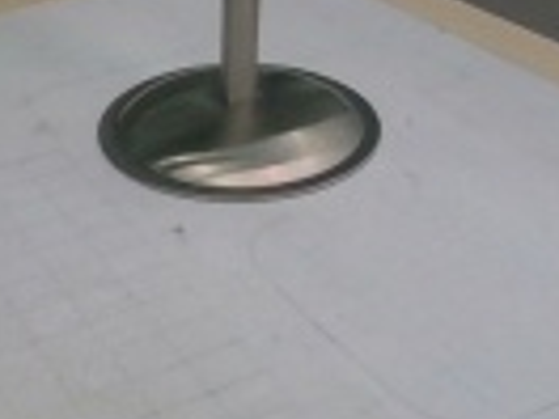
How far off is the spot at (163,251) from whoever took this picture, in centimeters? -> roughly 41.6 centimeters
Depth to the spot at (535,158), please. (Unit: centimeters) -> roughly 49.4 centimeters
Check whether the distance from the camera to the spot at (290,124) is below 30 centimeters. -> no
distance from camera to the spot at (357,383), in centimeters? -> roughly 35.5 centimeters
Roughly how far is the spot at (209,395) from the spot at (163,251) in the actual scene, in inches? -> roughly 3.6 inches
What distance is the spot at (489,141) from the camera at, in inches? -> roughly 20.1 inches
